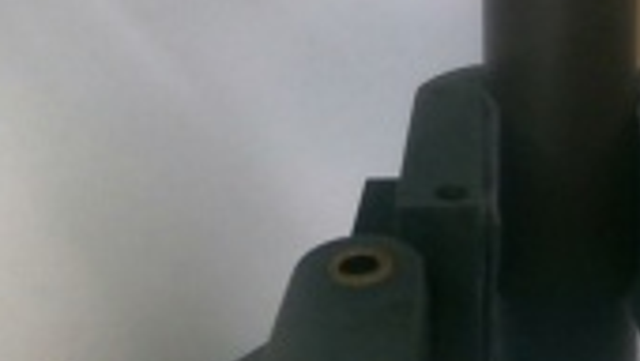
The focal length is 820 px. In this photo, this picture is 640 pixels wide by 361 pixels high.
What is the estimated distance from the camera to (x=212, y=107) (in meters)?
0.272

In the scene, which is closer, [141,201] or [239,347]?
[239,347]

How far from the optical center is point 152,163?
0.256 metres

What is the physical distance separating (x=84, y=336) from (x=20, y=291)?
2.3 cm

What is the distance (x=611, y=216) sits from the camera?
85 millimetres

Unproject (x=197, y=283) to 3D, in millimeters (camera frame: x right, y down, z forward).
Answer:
(-30, 26, 227)

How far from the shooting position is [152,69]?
0.285 m

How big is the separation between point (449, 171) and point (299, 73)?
0.208 metres

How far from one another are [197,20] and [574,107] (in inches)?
9.31

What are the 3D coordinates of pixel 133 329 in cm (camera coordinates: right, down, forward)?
(-4.4, 3.5, 21.9)

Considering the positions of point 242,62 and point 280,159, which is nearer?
point 280,159

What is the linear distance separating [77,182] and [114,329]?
2.07 inches

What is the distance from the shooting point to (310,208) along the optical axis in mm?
242

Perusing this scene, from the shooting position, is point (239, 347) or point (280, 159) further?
point (280, 159)

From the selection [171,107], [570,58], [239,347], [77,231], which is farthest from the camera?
[171,107]

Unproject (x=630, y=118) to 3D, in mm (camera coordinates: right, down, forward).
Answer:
(34, -7, 85)

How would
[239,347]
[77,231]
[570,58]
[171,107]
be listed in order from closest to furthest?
[570,58], [239,347], [77,231], [171,107]

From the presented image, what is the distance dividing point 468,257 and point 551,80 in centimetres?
2.2

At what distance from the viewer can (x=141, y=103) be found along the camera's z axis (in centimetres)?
27.4

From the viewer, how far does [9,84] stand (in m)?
0.281

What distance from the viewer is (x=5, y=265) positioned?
23.4 centimetres

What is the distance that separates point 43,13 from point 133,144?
78mm

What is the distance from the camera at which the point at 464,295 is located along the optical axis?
0.244ft
